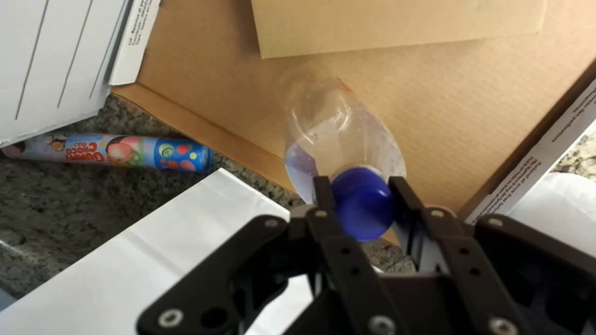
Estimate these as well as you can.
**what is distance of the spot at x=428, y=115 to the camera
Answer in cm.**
35.2 cm.

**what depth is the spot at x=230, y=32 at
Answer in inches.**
13.0 in.

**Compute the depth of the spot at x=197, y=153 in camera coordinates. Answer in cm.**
35.5 cm.

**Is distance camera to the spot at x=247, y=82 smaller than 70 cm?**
Yes.

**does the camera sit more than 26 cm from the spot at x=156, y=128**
Yes.

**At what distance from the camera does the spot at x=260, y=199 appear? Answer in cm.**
35.5 cm.

